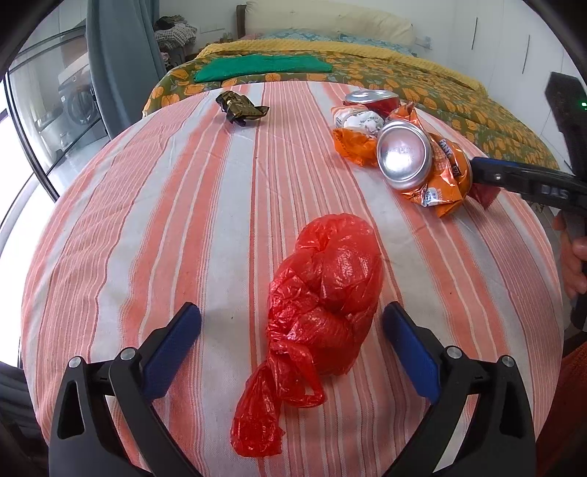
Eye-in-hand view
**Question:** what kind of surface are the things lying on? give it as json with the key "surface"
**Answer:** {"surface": "table with a pink and white striped cloth"}

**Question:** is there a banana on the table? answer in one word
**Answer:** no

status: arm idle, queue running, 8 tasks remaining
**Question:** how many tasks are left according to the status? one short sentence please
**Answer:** there are 8 tasks remaining.

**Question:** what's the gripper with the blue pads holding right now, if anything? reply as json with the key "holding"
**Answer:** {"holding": null}

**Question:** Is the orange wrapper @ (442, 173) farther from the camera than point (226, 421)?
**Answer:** yes

